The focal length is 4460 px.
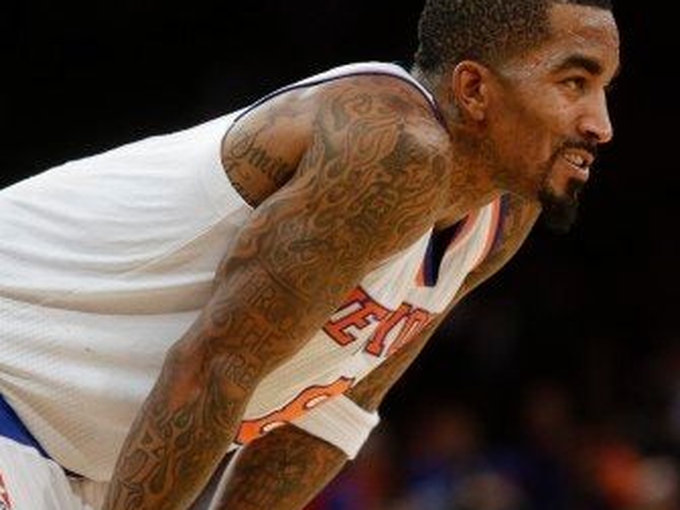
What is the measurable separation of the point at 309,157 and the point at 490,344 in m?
19.2

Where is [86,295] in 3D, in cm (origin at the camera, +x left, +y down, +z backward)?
(40, 6, -700)

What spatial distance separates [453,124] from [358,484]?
13694mm

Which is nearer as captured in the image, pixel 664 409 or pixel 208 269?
pixel 208 269

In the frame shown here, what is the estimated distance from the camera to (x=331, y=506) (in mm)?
20681

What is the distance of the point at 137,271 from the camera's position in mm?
6967

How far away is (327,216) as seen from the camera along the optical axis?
6.42 meters

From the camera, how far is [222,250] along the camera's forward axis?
6871mm

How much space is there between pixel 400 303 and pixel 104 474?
0.56 m

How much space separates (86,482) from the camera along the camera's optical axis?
734 cm

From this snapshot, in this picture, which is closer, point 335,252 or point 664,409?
point 335,252

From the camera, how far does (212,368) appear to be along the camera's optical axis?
6403mm

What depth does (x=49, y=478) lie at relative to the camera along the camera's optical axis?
7131mm

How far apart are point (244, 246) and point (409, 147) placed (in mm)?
281

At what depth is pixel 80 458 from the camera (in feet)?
23.5

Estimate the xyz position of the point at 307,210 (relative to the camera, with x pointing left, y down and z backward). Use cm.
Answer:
(5, -6, -643)

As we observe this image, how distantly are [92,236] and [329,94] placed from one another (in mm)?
575

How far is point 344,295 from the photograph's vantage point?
658 cm

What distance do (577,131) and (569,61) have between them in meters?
0.12

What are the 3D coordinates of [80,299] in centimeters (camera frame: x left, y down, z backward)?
(41, 7, -702)
